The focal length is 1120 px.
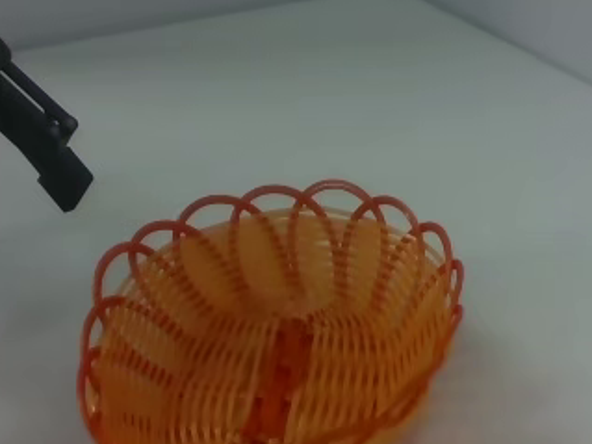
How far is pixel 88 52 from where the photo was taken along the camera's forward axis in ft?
2.47

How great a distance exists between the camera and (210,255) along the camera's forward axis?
41.6 cm

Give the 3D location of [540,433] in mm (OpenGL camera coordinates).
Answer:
(81, -70, -368)

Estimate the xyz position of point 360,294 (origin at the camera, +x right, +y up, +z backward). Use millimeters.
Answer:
(24, -27, -411)

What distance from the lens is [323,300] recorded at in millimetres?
418

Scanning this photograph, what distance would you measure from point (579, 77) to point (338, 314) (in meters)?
0.32

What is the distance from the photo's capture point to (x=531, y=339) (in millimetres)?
417

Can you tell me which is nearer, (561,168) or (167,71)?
(561,168)

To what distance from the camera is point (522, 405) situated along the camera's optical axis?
382 mm

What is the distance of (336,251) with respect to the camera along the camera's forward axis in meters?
0.42

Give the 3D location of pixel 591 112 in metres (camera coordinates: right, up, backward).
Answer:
(0.158, 0.059, -0.604)

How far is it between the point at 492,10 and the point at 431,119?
181 millimetres

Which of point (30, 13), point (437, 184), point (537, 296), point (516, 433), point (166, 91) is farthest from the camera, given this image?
point (30, 13)

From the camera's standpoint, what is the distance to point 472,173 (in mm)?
548

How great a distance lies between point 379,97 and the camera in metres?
0.65

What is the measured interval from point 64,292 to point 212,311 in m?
0.09

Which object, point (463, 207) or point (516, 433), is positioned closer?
point (516, 433)

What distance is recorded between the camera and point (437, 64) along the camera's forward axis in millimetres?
689

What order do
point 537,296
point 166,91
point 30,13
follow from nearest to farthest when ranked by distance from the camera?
point 537,296 → point 166,91 → point 30,13

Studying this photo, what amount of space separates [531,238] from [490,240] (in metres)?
0.02

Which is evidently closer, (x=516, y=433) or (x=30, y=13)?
(x=516, y=433)

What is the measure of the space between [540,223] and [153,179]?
19.4 centimetres

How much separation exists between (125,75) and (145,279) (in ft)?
1.08
